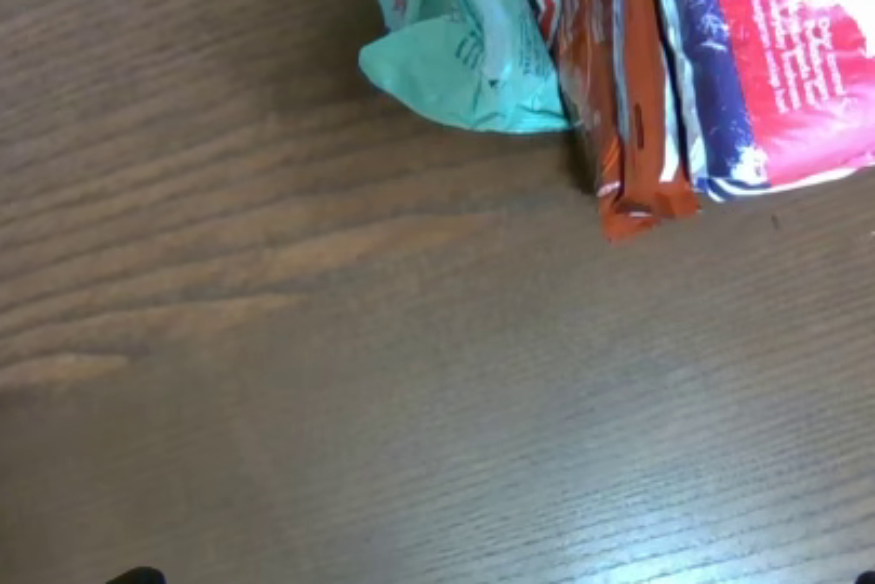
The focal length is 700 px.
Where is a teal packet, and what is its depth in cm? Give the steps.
Pixel: (459, 61)
Edges: (361, 52), (547, 52)
Size in pixels = 547 - 361 = 186 px
Actual size ~ 6.2 cm
Depth = focal length * actual size / size in pixels = 700 * 6.2 / 186 = 23.3 cm
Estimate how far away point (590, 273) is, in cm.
26.7
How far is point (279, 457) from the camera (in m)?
0.277
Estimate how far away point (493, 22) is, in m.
0.217
